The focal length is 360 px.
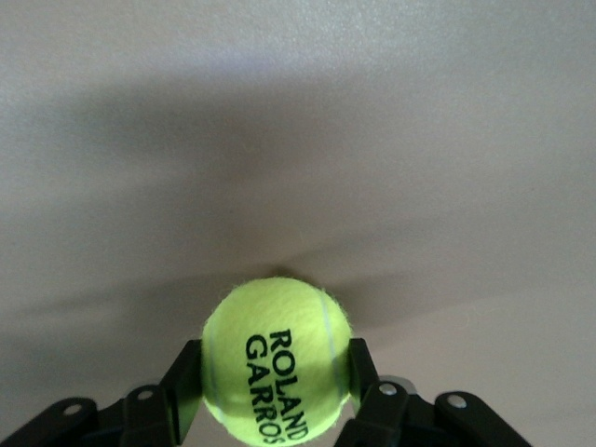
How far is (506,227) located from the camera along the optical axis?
0.177 meters

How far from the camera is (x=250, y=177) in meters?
0.160

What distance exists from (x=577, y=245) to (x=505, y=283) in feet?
0.131

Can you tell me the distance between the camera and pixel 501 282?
189mm

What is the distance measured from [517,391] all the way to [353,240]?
0.152m

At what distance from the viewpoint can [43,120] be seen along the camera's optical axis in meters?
0.145

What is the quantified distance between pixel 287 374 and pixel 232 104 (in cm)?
10.7

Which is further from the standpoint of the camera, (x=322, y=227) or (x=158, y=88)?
(x=322, y=227)

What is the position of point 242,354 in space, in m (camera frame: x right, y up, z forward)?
(-0.021, -0.047, 0.130)

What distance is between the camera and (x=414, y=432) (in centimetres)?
10.2

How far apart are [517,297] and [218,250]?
160mm

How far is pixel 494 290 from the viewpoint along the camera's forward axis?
0.191 meters

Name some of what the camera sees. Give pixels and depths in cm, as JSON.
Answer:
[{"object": "tennis ball", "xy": [277, 361], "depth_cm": 12.8}]

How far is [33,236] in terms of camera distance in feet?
0.535

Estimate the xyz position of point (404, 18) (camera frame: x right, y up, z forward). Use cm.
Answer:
(4.0, 8.0, 13.8)

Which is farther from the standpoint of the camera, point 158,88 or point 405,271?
point 405,271

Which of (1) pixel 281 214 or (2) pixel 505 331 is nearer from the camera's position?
(1) pixel 281 214

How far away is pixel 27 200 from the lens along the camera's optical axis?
0.157 meters
